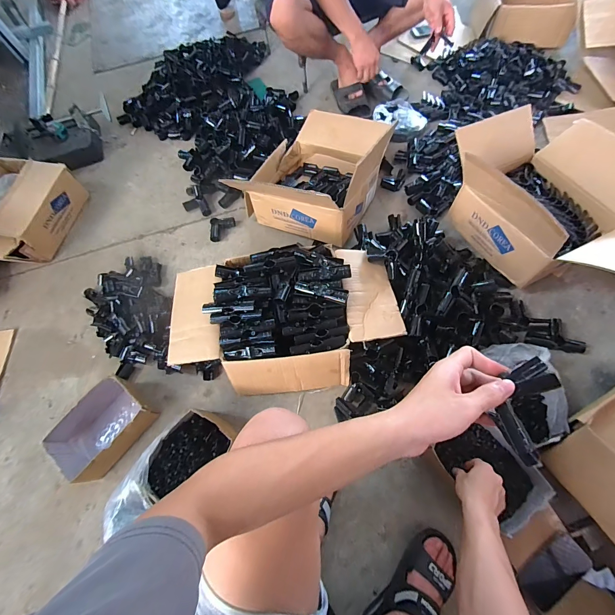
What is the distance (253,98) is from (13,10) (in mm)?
1395

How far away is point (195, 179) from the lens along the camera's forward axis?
1.148 meters

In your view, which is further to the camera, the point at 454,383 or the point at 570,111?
the point at 570,111

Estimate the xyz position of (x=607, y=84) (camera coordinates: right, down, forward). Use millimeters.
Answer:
(1174, -871, 1209)

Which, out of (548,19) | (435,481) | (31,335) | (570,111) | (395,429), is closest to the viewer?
(395,429)

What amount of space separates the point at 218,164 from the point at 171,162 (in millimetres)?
279

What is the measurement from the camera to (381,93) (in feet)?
4.179

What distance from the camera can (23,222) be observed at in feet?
3.143

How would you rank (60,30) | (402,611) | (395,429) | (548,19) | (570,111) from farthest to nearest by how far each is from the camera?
(60,30) > (548,19) > (570,111) > (402,611) > (395,429)

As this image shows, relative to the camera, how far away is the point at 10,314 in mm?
998

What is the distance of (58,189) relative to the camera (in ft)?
3.423

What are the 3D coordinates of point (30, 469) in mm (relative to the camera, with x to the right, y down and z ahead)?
(-724, 422, 807)

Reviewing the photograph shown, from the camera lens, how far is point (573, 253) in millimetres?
763

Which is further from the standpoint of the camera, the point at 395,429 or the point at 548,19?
the point at 548,19

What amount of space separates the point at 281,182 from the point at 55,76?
4.380 feet

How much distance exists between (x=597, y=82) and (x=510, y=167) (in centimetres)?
76.8

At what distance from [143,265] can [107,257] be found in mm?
146

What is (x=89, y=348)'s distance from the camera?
0.948 metres

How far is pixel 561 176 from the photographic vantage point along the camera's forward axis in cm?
91.5

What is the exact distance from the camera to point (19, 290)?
40.22 inches

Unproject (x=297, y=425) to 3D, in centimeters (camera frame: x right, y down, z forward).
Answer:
(-1.3, 15.4, 40.2)

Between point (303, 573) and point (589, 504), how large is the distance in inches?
24.72
